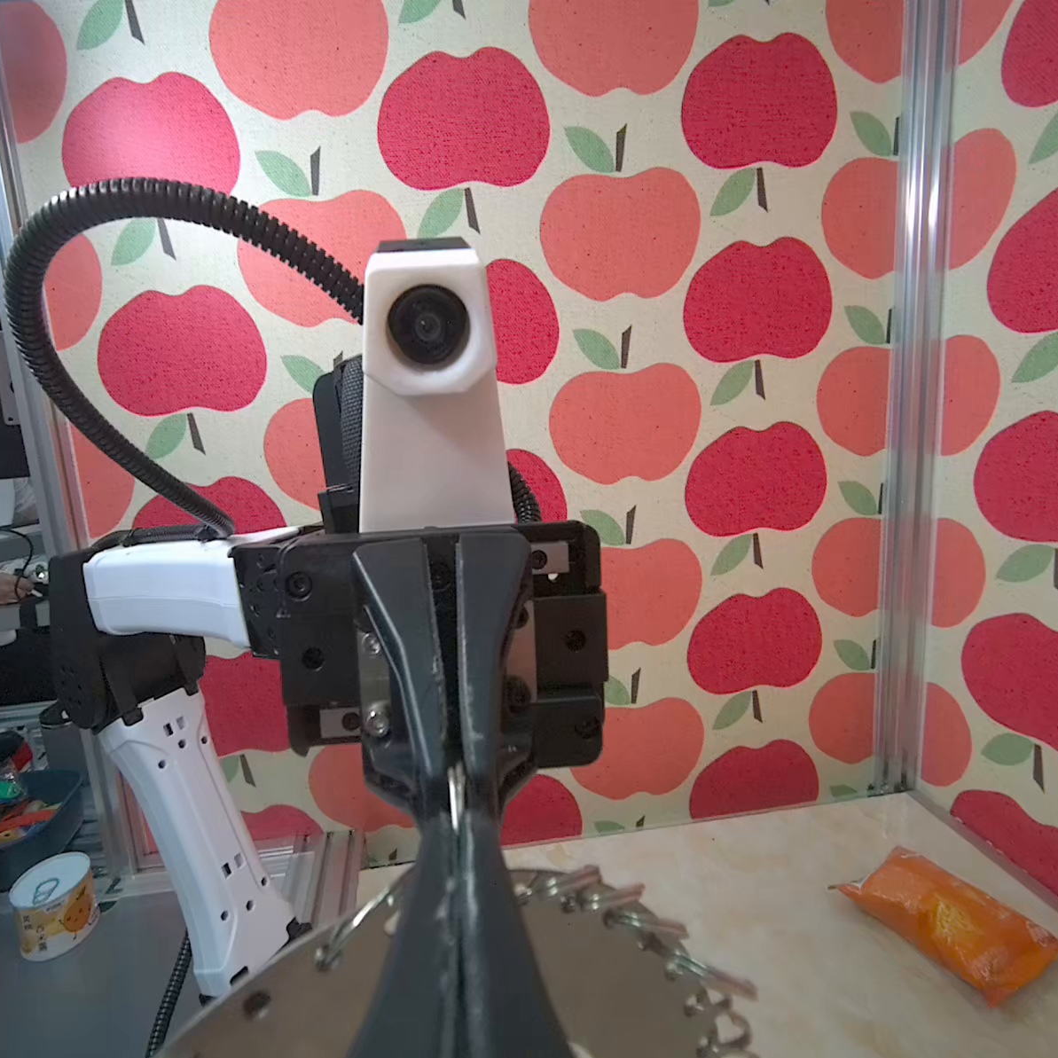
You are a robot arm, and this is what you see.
Planning a pinch grasp: is the orange foil packet narrower than the 1 in finger gap?
=> no
Would you say the orange foil packet or the small yellow can is farther from the camera? Answer in a sentence.
=> The small yellow can is further.
Estimate the true distance between the orange foil packet seen at 958,925 and the small yellow can seen at 53,899. Tell me briefly.
=> approx 34.8 in
